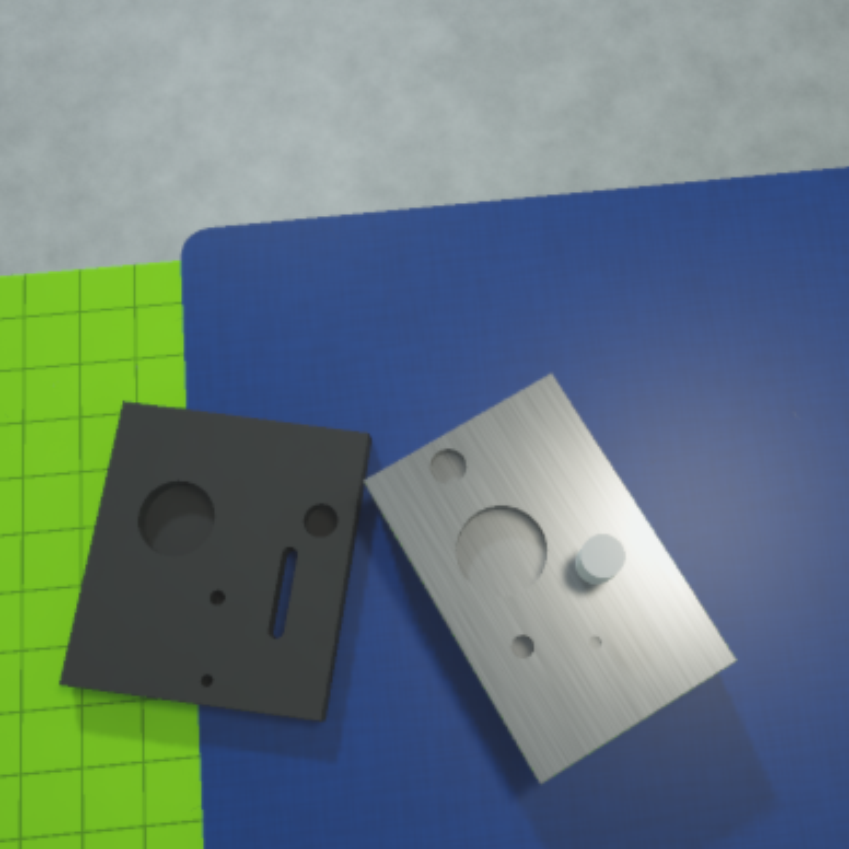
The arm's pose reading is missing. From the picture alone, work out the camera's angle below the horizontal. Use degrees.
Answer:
About 74°
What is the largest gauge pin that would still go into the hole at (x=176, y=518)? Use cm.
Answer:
About 3 cm
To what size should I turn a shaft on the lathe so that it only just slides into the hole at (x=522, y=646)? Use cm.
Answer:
About 1 cm
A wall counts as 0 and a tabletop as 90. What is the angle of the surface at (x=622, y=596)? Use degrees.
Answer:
About 90°
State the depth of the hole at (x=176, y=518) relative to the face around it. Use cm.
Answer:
About 1 cm
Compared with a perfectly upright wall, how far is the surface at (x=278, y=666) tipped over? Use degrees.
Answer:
About 90°
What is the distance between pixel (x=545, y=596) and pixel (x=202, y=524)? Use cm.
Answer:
About 16 cm
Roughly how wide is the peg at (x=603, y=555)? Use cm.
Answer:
About 2 cm
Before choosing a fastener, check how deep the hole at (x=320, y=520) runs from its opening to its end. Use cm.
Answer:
About 1 cm
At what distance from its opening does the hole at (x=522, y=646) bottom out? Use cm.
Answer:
About 1 cm
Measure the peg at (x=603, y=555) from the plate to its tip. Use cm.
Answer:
About 2 cm
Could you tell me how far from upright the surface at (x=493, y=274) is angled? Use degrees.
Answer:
About 90°
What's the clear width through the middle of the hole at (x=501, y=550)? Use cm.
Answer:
About 4 cm
